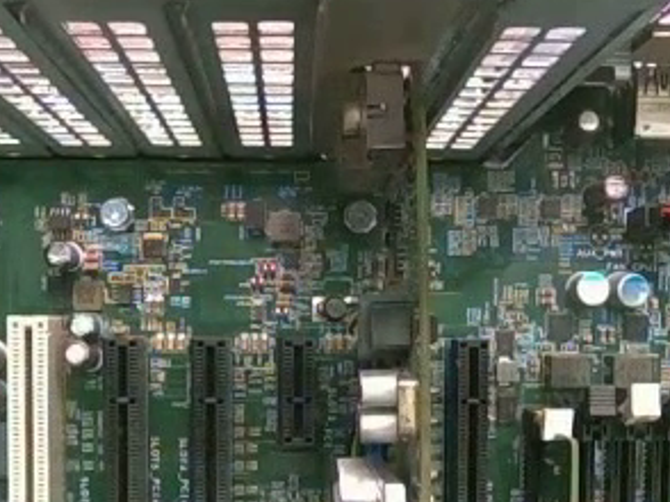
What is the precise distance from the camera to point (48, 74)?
0.497 feet

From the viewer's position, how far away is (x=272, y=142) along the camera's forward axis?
0.20 metres

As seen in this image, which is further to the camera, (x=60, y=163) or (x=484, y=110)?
(x=60, y=163)

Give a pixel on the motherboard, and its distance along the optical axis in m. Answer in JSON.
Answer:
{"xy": [265, 284], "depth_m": 0.221}

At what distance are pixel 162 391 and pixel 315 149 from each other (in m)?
0.07

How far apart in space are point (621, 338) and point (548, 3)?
4.84 inches

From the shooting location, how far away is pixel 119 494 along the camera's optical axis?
0.698 feet

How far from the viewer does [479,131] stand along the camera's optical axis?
0.20 m

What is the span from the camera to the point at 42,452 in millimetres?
204

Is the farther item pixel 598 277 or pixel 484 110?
pixel 598 277

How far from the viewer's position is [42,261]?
0.22 m

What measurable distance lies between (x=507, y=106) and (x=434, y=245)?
2.22 inches

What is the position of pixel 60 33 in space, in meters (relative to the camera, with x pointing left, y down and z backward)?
(0.039, -0.031, -0.131)

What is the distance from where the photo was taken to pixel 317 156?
21.8 centimetres

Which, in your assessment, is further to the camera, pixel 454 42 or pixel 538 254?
pixel 538 254

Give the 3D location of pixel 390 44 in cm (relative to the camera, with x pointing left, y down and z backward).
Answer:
(-0.8, -3.1, -13.9)

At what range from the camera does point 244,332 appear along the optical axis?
8.63 inches
